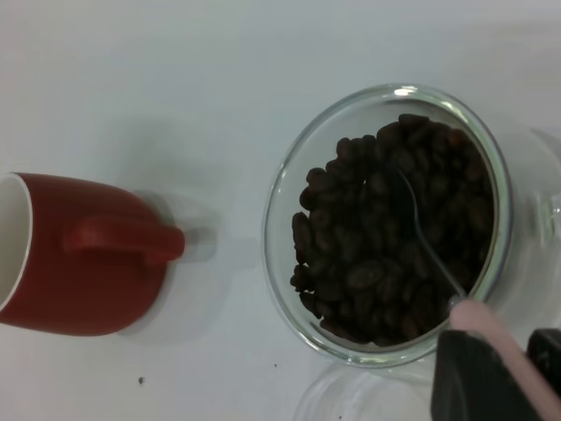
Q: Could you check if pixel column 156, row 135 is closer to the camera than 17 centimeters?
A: Nope
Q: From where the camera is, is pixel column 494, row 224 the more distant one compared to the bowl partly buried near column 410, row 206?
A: Nope
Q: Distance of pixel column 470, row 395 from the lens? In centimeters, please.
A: 9.8 centimeters
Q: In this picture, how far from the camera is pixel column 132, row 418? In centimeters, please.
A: 35.5 centimeters
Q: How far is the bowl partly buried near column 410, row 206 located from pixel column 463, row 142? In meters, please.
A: 0.025 meters
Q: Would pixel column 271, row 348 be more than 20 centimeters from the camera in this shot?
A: Yep
